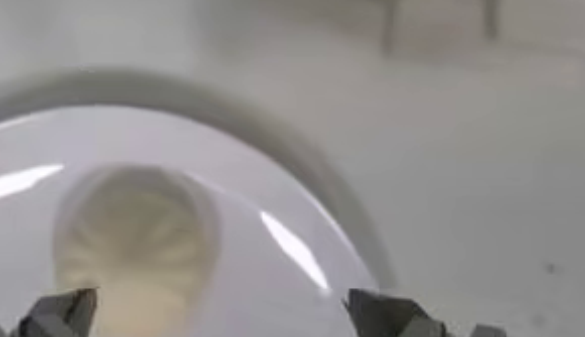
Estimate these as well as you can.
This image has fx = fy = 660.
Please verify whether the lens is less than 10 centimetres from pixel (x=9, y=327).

nope

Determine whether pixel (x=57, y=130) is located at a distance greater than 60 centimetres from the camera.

nope

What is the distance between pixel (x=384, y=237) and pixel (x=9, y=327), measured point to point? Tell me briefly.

Pixel (x=384, y=237) and pixel (x=9, y=327) sit about 21.3 centimetres from each other.

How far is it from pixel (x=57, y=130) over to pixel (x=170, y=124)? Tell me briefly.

Pixel (x=57, y=130) and pixel (x=170, y=124) sit about 5.8 centimetres from each other.

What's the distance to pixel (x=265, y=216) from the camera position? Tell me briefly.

Along the camera's viewing axis, pixel (x=265, y=216) is 35.6 centimetres out.

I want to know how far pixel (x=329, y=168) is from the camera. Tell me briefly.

Measured from the camera, pixel (x=329, y=168) is 38.7 centimetres away.

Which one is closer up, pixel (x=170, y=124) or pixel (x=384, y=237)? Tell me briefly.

Measured from the camera, the closer of pixel (x=170, y=124) and pixel (x=384, y=237) is pixel (x=170, y=124).

